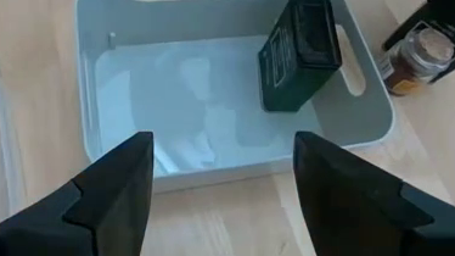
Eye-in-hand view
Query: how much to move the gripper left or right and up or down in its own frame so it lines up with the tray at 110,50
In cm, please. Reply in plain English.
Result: You'd move 7.5 cm to the left and 4.0 cm down.
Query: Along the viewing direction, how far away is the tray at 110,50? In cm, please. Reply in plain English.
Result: 33.2 cm.
